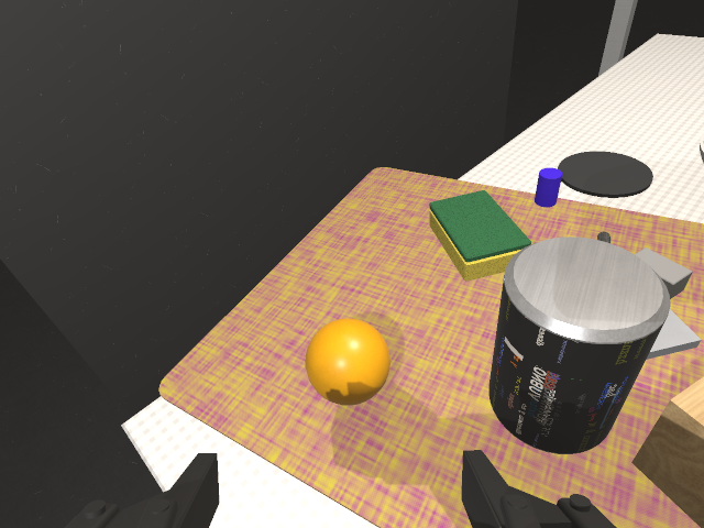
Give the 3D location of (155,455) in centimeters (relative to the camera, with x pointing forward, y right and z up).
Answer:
(29.7, -13.1, -12.8)

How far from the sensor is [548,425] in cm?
24.5

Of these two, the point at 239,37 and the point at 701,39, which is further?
the point at 701,39

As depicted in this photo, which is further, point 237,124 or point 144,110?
point 237,124

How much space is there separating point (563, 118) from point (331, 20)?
350mm

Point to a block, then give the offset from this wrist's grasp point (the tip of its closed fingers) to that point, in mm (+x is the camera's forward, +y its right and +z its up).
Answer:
(667, 271), offset (201, 240, 58)

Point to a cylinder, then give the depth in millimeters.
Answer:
[548,187], 432 millimeters

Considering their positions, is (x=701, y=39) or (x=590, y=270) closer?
(x=590, y=270)

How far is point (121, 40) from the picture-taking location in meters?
0.47

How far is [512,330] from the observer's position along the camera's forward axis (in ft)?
0.75

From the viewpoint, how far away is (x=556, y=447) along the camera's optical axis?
25.6 centimetres

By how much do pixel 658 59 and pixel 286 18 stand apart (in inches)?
22.92

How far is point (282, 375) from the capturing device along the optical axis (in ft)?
1.09

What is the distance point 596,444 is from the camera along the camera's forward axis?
10.23 inches

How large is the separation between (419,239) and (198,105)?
33.1 centimetres

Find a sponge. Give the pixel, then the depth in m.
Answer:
(476, 233), 0.384 m

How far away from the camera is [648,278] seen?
0.700ft

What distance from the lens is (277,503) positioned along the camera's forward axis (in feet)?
0.87

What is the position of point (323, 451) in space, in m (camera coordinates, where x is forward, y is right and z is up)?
(0.283, -0.018, -0.119)

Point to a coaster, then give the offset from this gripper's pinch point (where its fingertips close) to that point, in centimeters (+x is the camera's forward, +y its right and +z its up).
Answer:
(605, 174), offset (34.2, 27.4, 15.9)

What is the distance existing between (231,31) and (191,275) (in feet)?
1.08

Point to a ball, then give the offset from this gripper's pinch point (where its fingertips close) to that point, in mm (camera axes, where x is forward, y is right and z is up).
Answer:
(348, 361), offset (137, 1, 5)

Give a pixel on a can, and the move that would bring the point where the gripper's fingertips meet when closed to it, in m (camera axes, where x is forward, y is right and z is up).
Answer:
(572, 340), offset (0.064, 0.101, 0.030)
